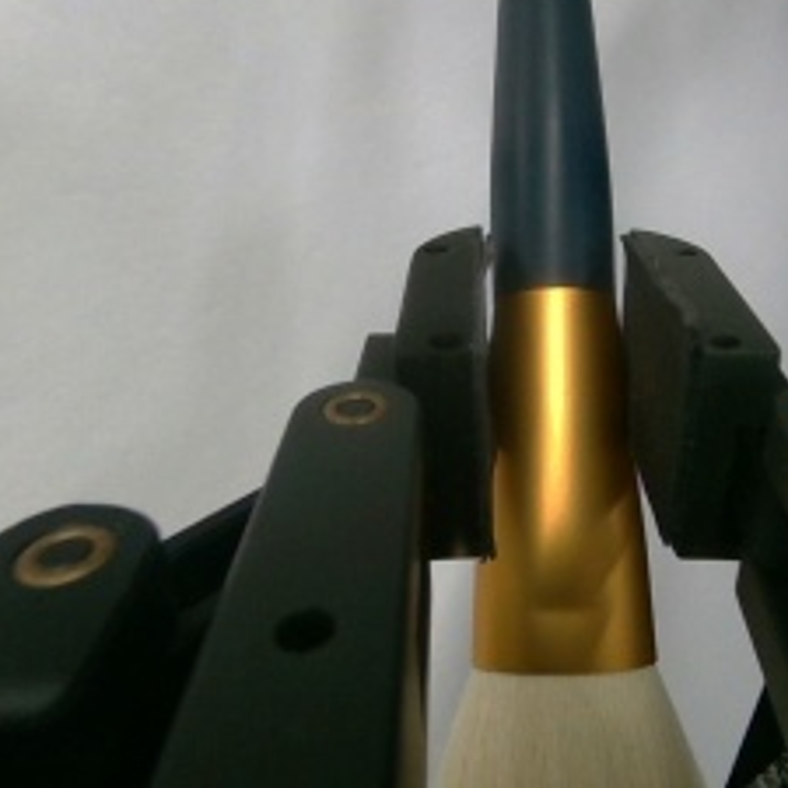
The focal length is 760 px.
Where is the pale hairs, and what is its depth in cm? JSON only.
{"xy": [565, 737], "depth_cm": 8.0}
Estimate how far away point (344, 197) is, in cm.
18.6
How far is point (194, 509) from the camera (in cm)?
16.5
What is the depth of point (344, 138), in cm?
19.0
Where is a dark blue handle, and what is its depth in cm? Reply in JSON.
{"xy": [548, 106], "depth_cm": 9.8}
